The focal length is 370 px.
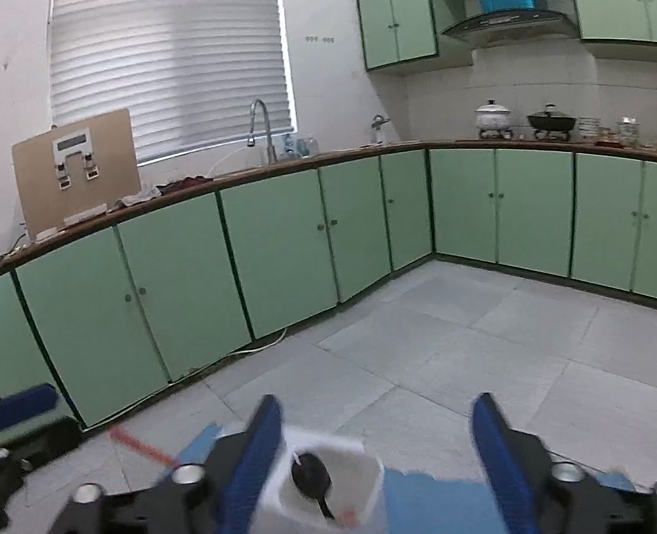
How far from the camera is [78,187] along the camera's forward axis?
1257 mm

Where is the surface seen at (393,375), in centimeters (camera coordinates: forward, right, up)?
(135.9, 24.4, -40.9)

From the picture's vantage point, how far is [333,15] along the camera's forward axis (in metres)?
2.242

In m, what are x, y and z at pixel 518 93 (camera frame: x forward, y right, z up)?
(2.108, 1.244, 1.226)

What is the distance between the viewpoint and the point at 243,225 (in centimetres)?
154.4

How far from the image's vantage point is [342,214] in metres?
1.862

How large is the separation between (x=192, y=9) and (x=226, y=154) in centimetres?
93.8

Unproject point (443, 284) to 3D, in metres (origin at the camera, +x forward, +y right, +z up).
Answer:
(2.076, 0.660, -0.097)

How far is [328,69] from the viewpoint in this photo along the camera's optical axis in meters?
2.326

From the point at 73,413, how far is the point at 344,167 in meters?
1.670

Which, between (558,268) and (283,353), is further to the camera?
(558,268)

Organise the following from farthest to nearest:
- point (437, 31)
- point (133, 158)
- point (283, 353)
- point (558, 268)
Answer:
point (437, 31)
point (558, 268)
point (283, 353)
point (133, 158)

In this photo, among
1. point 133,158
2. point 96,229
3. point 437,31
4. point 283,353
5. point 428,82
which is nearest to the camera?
point 96,229

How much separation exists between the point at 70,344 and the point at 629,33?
279.7 cm

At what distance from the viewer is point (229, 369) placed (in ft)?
5.185

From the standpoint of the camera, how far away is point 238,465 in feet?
0.280

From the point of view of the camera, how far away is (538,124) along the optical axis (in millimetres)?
1787

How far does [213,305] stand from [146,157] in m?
0.897

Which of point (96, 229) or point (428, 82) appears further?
point (428, 82)

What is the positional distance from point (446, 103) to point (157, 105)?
204.3 centimetres

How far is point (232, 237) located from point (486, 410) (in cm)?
150.0

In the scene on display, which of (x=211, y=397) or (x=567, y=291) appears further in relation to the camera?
(x=567, y=291)

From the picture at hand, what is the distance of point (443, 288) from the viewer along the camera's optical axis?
201.6 centimetres
